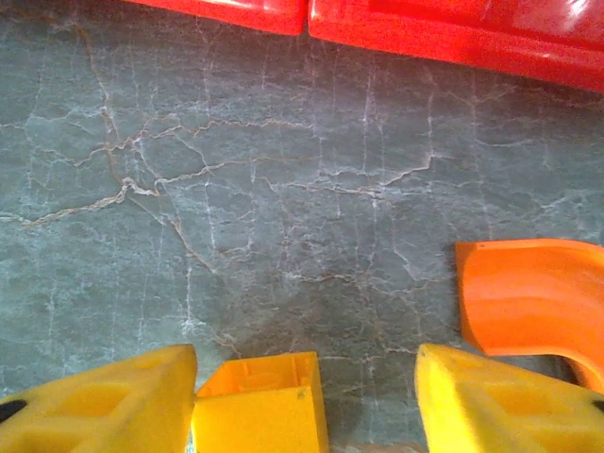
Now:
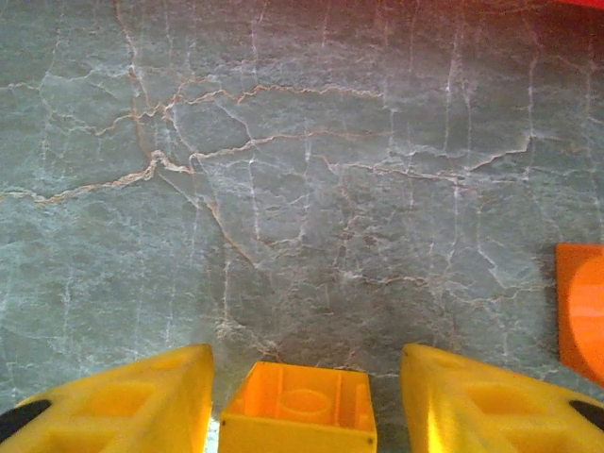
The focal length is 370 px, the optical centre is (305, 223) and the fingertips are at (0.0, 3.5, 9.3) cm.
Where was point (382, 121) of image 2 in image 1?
[313, 147]
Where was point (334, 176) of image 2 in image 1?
[275, 194]
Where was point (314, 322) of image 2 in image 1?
[263, 316]
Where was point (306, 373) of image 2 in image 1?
[264, 362]
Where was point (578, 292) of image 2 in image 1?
[469, 280]
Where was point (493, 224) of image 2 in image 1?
[404, 228]
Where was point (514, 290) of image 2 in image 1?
[424, 281]
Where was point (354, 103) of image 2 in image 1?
[289, 133]
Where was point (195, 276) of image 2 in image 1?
[162, 282]
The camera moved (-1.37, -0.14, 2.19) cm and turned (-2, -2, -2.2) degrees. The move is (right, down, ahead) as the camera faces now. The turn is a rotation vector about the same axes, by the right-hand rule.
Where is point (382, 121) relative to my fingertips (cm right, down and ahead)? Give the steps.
Match in image 1: (313, 147)
Lens distortion: small
Without the rotation = (313, 147) rotated by (2, 2, 2.2) degrees = (329, 134)
Parallax in x = 329 - 382 = -53 px
Pixels from centre = 329 - 305 = 24 px
Depth = (focal length * move right - pixels from centre * move ahead) / parallax = (370 * (-1.37) - 24 * 2.19) / (-53) = (-506.9 - 52.56) / (-53) = -559.46 / (-53) = 10.6 cm
Right of the camera = (x - centre x) * depth / focal length = (382 - 305) * 10.6 / 370 = 2.2 cm
Down from the camera = (y - centre y) * depth / focal length = (121 - 223) * 10.6 / 370 = -2.9 cm
Offset = (right, down, depth) - fingertips = (2.2, -2.9, 10.6) - (0.0, 3.5, 9.3) = (2.2, -6.4, 1.3) cm
Between the fingers? no
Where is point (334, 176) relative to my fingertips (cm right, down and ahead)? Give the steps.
Match in image 1: (275, 194)
Lens distortion: small
Without the rotation = (275, 194) rotated by (2, 2, 2.2) degrees = (289, 180)
Parallax in x = 289 - 334 = -45 px
Pixels from centre = 289 - 305 = -16 px
Depth = (focal length * move right - pixels from centre * move ahead) / parallax = (370 * (-1.37) - (-16) * 2.19) / (-45) = (-506.9 - (-35.04)) / (-45) = -471.86 / (-45) = 10.5 cm
Right of the camera = (x - centre x) * depth / focal length = (334 - 305) * 10.5 / 370 = 0.8 cm
Down from the camera = (y - centre y) * depth / focal length = (176 - 223) * 10.5 / 370 = -1.3 cm
Offset = (right, down, depth) - fingertips = (0.8, -1.3, 10.5) - (0.0, 3.5, 9.3) = (0.8, -4.8, 1.2) cm
Between the fingers? no
